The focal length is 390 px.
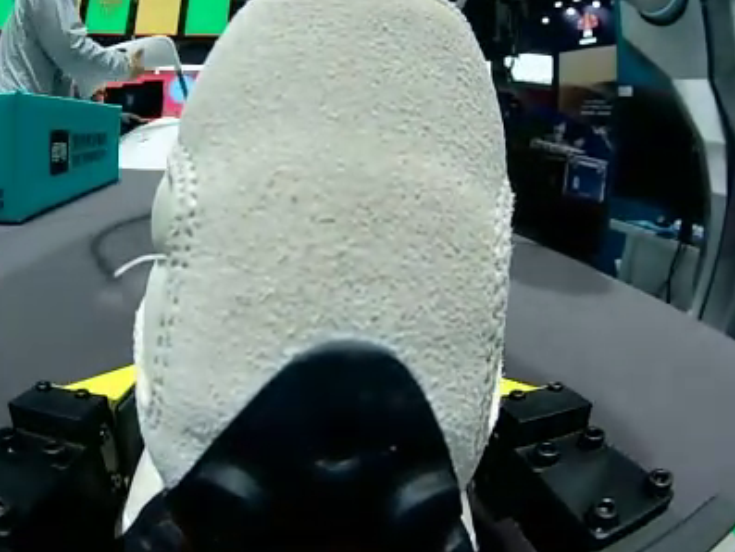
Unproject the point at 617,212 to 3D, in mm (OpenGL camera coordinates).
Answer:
(920, 197, -1207)

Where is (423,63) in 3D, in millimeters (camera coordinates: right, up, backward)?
(8, 29, -48)

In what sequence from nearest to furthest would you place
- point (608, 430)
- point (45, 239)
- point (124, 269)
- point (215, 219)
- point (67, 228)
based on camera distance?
1. point (215, 219)
2. point (608, 430)
3. point (124, 269)
4. point (45, 239)
5. point (67, 228)

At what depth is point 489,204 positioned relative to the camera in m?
0.054

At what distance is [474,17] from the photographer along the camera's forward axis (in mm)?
2352

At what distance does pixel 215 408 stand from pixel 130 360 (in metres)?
0.133

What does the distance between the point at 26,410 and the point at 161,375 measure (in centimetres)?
3.9

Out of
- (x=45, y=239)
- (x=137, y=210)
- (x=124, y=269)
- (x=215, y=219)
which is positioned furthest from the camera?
(x=137, y=210)

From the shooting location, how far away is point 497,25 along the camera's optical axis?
94.17 inches

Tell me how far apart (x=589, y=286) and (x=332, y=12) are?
1.187 ft

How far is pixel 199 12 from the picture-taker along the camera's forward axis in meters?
3.719

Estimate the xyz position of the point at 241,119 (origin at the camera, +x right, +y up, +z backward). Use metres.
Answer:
(-0.016, 0.020, -0.046)

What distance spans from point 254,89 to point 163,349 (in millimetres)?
38

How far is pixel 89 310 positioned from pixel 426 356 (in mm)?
205

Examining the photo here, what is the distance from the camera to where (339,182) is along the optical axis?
0.155 feet

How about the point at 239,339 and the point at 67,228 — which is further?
the point at 67,228

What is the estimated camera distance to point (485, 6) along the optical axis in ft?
7.591

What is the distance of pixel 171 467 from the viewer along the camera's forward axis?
49 millimetres

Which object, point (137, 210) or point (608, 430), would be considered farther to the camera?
point (137, 210)

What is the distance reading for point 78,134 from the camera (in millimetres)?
402

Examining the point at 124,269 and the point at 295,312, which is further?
the point at 124,269

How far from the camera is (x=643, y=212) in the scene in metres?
1.131

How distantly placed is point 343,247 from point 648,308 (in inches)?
13.66
